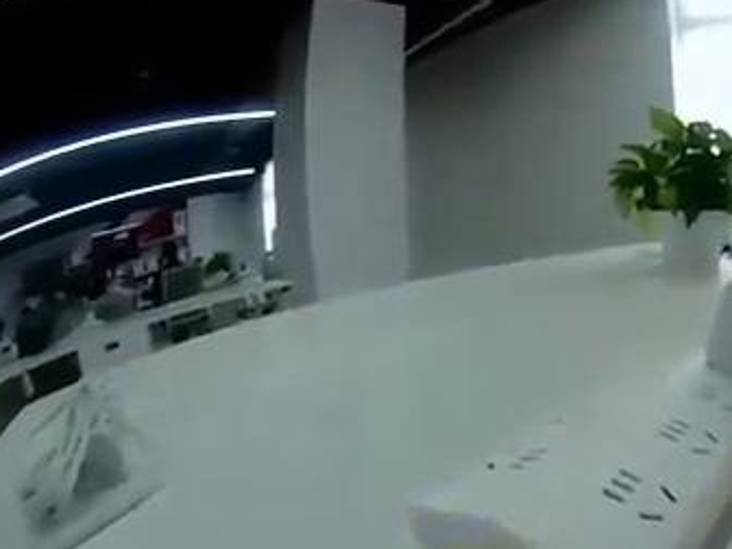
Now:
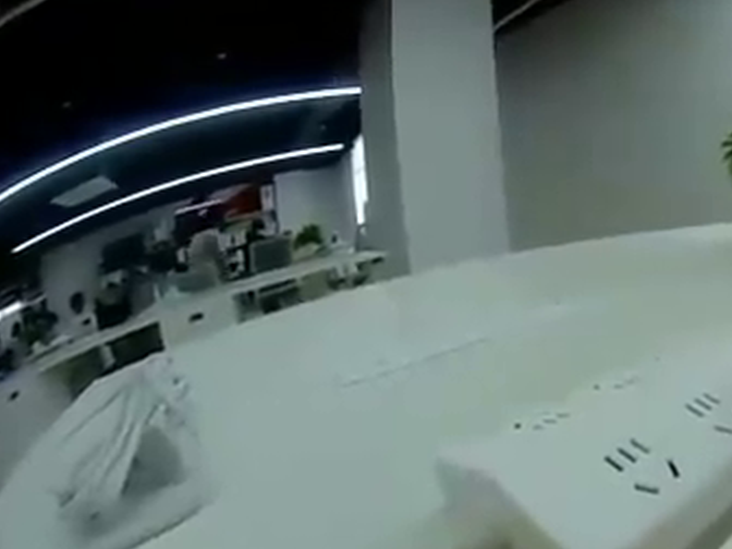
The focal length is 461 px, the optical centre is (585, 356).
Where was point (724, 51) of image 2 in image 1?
[627, 78]
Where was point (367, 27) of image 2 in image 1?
[285, 50]
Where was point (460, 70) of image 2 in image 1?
[371, 97]
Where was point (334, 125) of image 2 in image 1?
[247, 148]
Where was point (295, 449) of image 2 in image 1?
[221, 448]
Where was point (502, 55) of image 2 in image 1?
[412, 81]
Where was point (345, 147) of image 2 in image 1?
[256, 171]
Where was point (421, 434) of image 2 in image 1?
[321, 431]
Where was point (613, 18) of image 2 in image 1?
[522, 45]
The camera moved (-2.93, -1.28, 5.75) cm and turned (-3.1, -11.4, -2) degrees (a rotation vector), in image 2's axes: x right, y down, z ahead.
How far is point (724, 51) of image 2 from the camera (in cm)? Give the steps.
Match in image 1: (627, 78)
Lens distortion: too large to triangulate
Estimated depth: about 200.7 cm
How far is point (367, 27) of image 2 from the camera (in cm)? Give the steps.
Match in image 1: (285, 50)
Lens distortion: too large to triangulate
Estimated depth: about 216.5 cm
